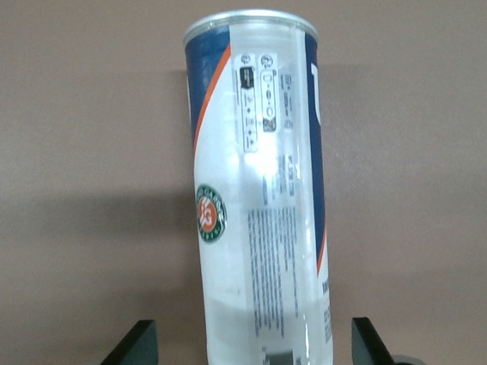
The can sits two inches from the gripper's fingertips.
